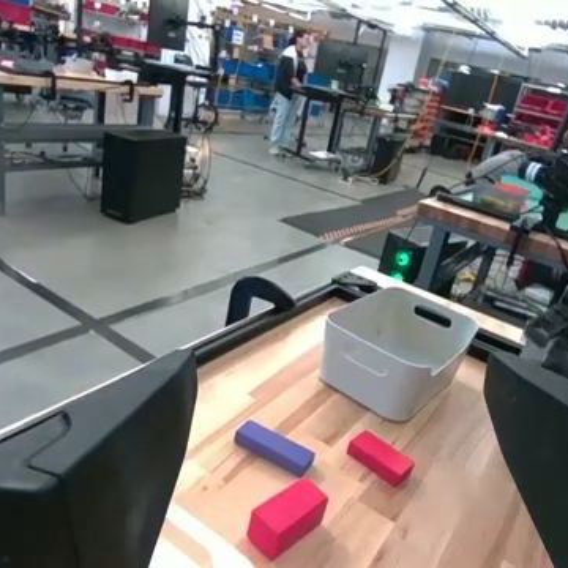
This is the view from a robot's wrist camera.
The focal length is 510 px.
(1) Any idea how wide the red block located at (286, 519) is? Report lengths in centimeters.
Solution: Approximately 3.9 cm.
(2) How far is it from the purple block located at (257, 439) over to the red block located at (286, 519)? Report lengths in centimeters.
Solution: They're about 10.7 cm apart.
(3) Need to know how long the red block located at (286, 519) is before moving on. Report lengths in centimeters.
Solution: It's about 6.5 cm long.
